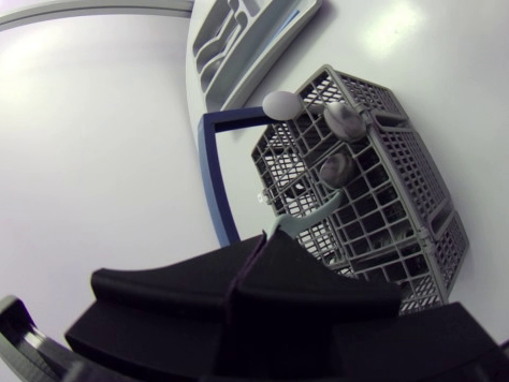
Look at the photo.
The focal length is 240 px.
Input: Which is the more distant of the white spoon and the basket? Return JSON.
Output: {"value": "white spoon"}
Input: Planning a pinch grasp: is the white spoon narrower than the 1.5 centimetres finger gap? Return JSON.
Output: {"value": false}
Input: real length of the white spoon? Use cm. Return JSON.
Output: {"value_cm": 3.8}
